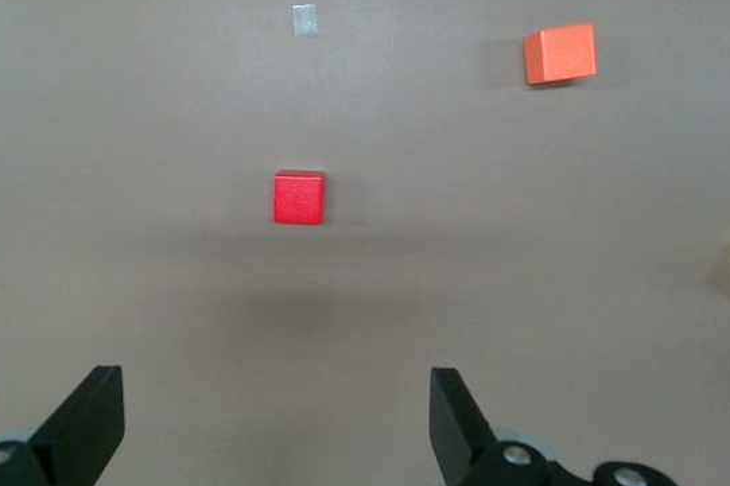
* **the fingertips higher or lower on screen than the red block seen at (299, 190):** lower
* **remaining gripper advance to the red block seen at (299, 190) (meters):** 0.362
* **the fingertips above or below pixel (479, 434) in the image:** above
